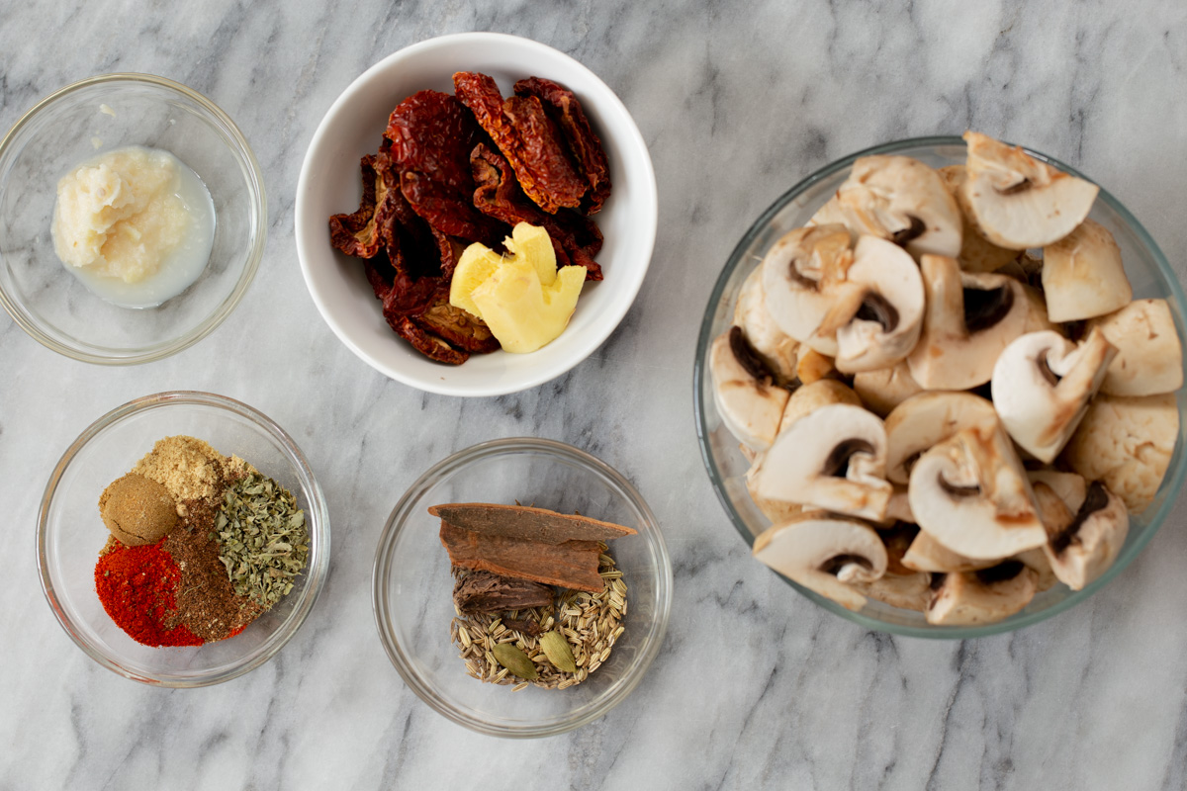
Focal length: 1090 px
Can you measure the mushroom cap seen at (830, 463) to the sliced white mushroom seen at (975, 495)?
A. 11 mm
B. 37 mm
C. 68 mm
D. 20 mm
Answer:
B. 37 mm
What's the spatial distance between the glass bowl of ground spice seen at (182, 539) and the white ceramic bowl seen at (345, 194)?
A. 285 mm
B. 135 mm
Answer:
B. 135 mm
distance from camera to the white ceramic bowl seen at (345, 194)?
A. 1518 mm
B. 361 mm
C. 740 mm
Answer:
B. 361 mm
